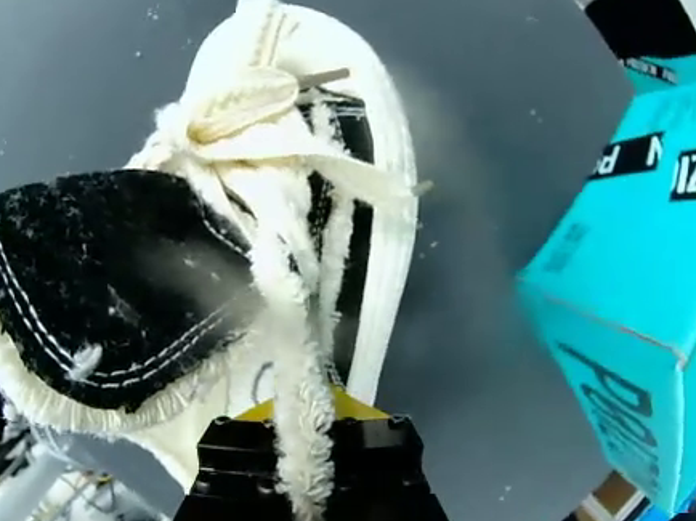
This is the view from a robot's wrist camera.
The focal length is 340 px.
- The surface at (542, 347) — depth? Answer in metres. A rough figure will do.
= 0.25
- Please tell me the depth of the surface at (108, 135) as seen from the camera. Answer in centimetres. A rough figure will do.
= 18
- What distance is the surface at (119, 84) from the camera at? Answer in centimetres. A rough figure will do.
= 18
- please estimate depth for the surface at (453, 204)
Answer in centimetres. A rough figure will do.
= 22
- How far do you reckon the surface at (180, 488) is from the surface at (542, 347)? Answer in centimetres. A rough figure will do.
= 35
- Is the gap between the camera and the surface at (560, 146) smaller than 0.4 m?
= Yes
